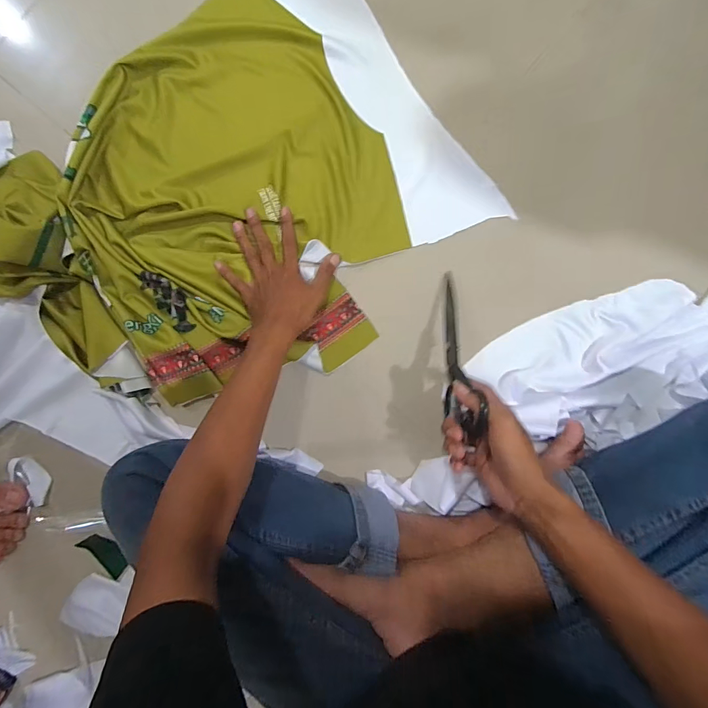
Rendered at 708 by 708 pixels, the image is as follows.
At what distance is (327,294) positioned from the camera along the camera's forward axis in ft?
1.711

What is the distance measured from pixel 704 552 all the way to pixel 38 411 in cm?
74.6

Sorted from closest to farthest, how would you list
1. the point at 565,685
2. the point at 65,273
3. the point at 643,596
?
the point at 643,596 < the point at 565,685 < the point at 65,273

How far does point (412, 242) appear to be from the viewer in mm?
536

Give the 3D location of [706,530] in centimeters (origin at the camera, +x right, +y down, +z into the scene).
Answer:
(31.3, 15.7, 38.0)

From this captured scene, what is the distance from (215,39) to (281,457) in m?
0.574

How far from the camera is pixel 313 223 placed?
1.735 ft

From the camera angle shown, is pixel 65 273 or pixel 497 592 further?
pixel 65 273

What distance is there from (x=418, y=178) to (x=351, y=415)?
0.326m

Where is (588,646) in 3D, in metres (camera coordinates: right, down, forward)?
(0.214, 0.268, 0.388)

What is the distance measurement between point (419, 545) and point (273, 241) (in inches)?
16.07

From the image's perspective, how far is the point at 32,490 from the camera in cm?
49.8

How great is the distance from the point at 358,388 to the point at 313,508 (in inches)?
6.30

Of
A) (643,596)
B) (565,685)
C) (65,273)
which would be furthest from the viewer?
(65,273)

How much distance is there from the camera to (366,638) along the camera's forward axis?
0.404 metres

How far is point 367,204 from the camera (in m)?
0.533

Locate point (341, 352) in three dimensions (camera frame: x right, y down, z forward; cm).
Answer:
(-1.8, -0.3, 52.2)

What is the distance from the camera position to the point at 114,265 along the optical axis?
48.5cm

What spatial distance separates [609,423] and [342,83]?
0.560 metres

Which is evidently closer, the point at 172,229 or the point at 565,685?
the point at 565,685

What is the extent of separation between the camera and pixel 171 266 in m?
0.505

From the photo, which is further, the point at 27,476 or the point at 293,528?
the point at 27,476

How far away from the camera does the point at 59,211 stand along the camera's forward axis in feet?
1.563
